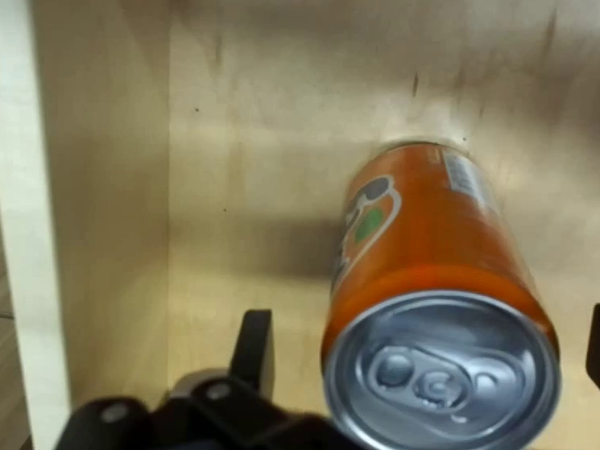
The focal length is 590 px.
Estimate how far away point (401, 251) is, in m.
0.142
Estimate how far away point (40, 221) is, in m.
0.157
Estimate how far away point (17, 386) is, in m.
0.280
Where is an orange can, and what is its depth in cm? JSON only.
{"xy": [439, 337], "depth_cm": 13.1}
